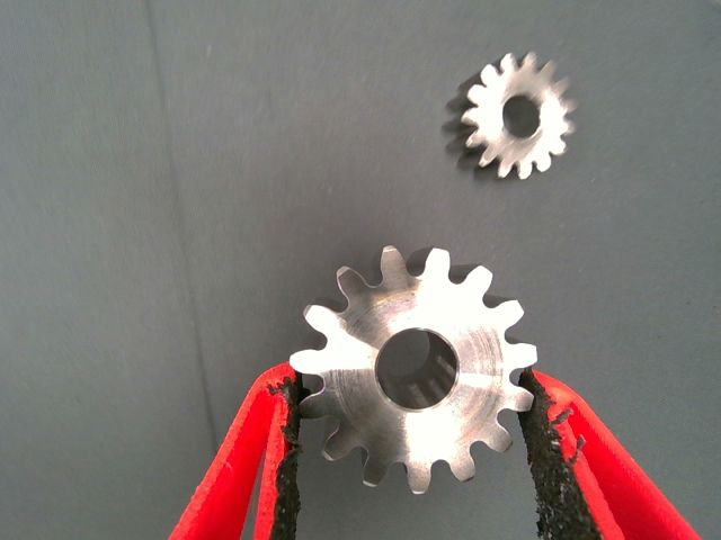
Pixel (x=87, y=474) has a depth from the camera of 19 cm.
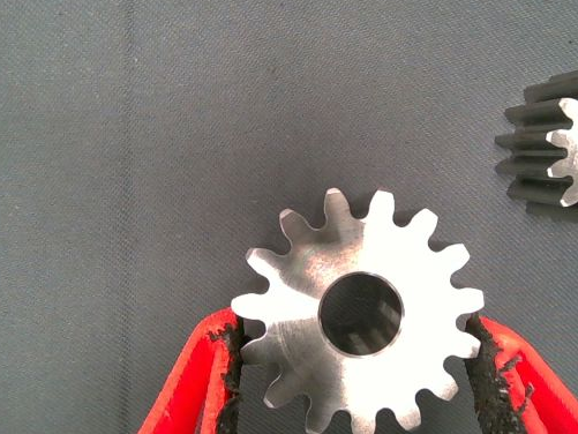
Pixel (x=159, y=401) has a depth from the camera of 7 cm.
